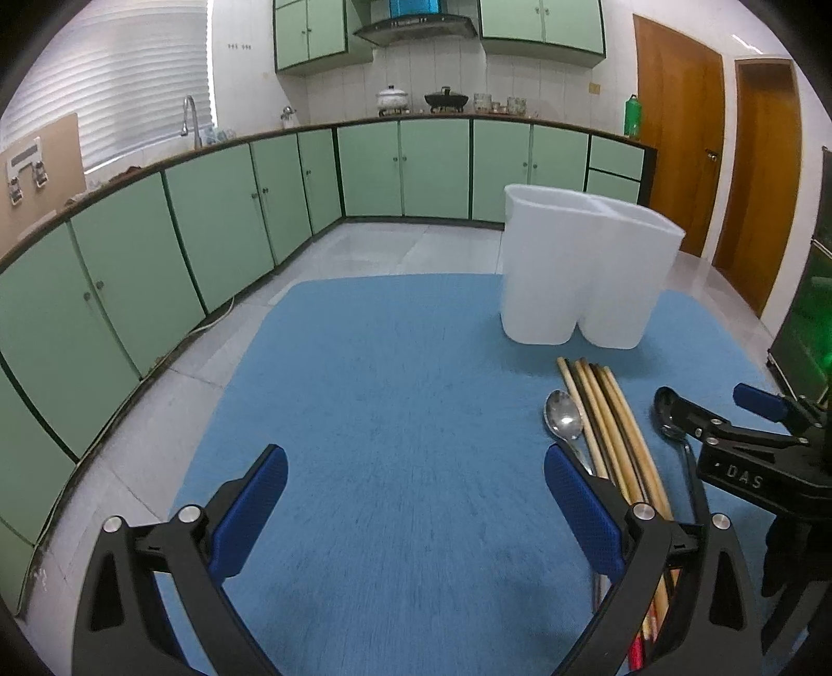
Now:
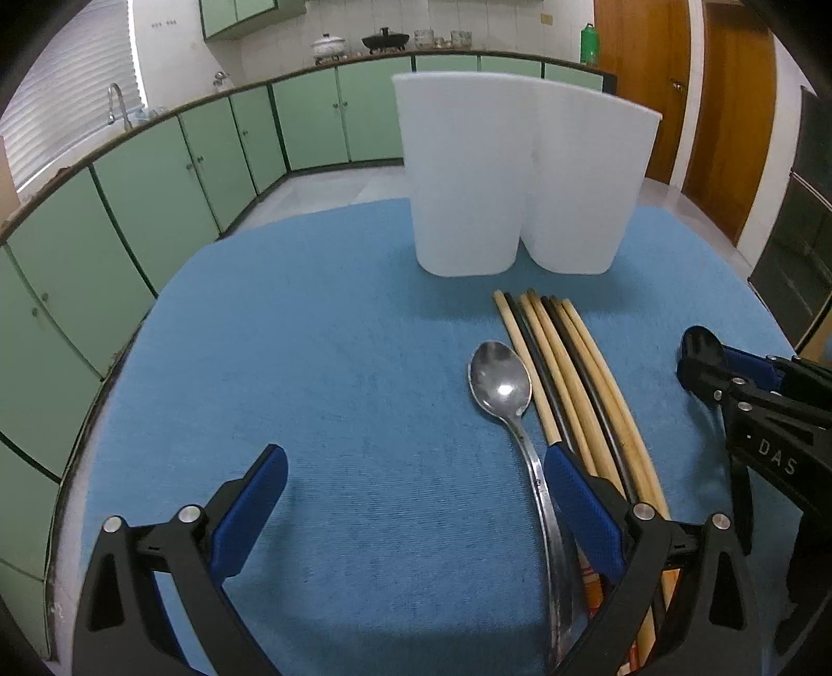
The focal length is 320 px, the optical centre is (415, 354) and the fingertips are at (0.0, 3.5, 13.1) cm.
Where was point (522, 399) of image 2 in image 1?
[577, 428]
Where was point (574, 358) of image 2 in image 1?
[610, 406]
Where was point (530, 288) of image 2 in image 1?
[582, 357]
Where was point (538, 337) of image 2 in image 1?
[587, 391]
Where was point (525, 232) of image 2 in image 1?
[581, 316]
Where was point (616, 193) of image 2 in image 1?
[646, 292]
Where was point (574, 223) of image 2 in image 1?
[615, 311]
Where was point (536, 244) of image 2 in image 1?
[587, 325]
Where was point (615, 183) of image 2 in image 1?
[645, 286]
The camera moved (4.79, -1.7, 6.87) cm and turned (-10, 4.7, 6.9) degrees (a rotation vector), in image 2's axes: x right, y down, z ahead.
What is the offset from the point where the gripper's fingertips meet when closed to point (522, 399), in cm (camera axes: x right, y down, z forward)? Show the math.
Same point in image 1: (577, 428)
Lens distortion: too large to triangulate
Estimated depth ~ 13.7 cm
Right of the camera ~ 4.8 cm
Down from the camera ~ 2.0 cm
From the fingertips = (right, down, depth) - fingertips = (4.8, 2.0, 13.7) - (0.0, 3.5, 13.1) = (4.8, -1.5, 0.6) cm
Is that point where the fingertips would close? maybe
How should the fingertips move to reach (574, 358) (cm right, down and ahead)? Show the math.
Same point in image 1: (610, 406)
Lens distortion: too large to triangulate
Estimated depth ~ 15.2 cm
Right of the camera ~ 8.3 cm
Down from the camera ~ 0.2 cm
From the fingertips = (right, down, depth) - fingertips = (8.3, 0.2, 15.2) - (0.0, 3.5, 13.1) = (8.3, -3.3, 2.1) cm
Is that point where the fingertips would close? no
